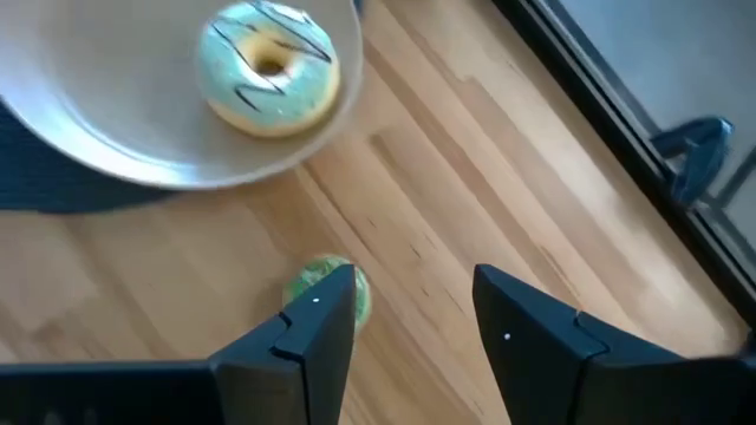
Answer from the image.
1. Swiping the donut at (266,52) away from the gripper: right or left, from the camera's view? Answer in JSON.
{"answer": "left"}
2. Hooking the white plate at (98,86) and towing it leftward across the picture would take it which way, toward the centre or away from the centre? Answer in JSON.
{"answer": "away from the centre"}
